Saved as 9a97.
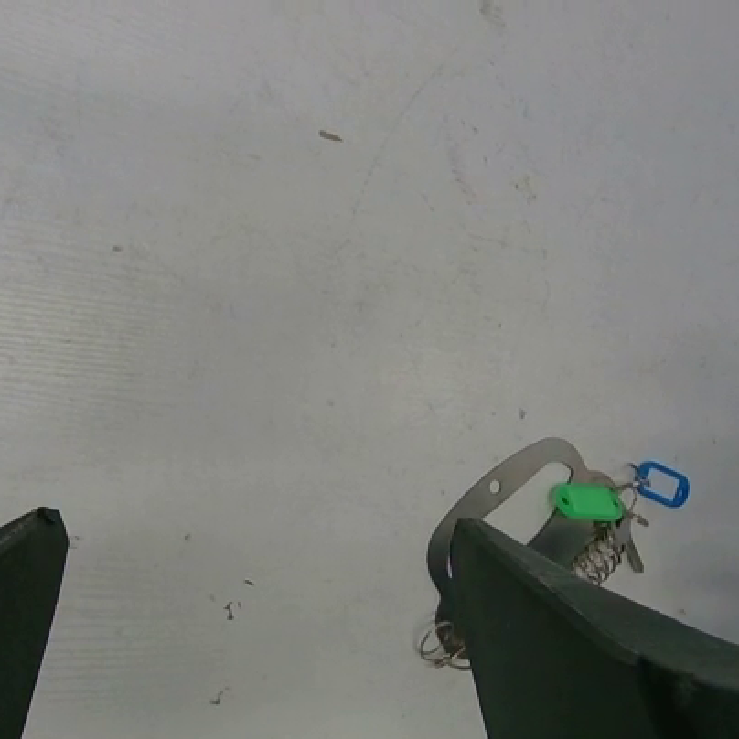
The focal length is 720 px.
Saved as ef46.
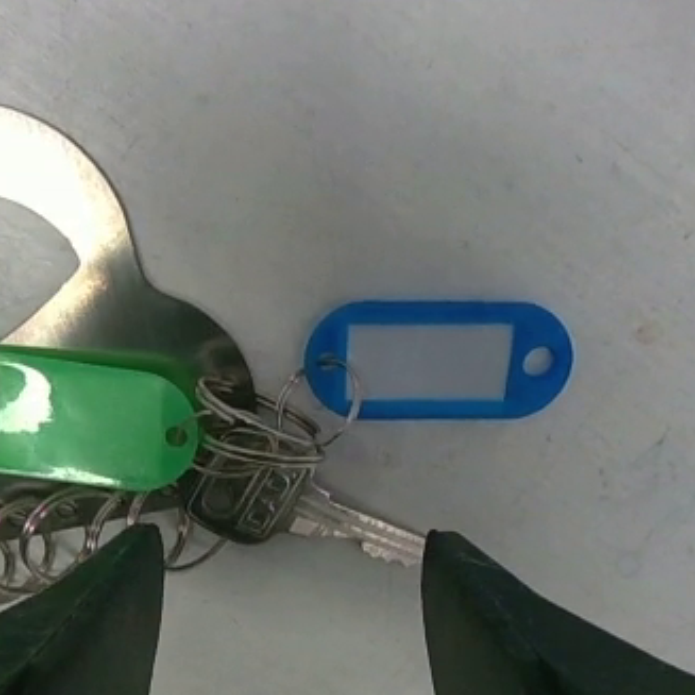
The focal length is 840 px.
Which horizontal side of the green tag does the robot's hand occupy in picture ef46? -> Right.
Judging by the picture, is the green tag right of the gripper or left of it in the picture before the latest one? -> Right.
